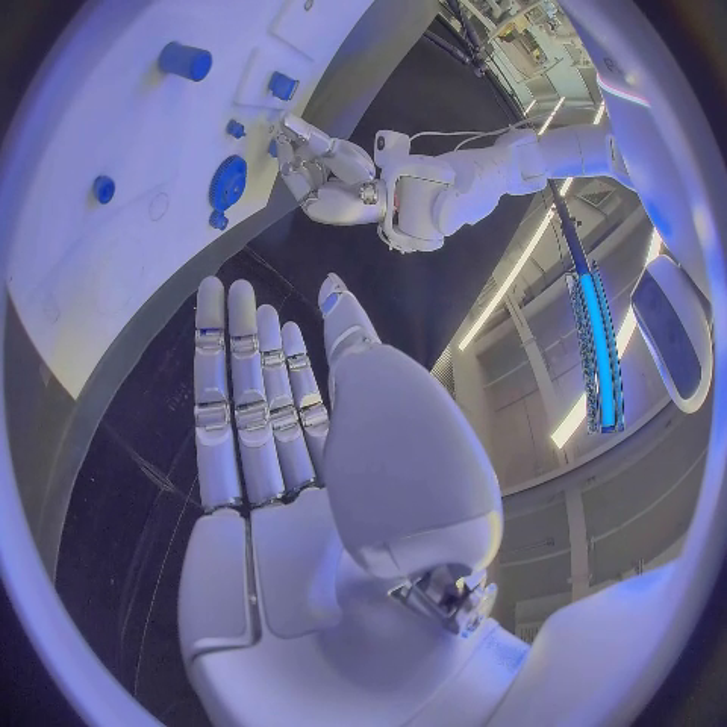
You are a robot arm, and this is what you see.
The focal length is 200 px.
Q1. Answer this for the image: pixel x=439, y=318 closer to the camera than the knob at x=227, y=182? True or false?
A1. false

Q2. Looking at this photo, would you say pixel x=415, y=344 is nearer to the camera than pixel x=509, y=403? True or false?
A2. true

Q3. Is pixel x=527, y=391 less than 100 centimetres away from where the picture was taken? True or false?
A3. false

Q4. Next: depth of pixel x=511, y=393 minus depth of pixel x=467, y=264. Answer in centimeters.
A4. 113

Q5. Check whether the distance from the camera to pixel x=533, y=447 exceeds 300 centimetres. True or false?
A5. false

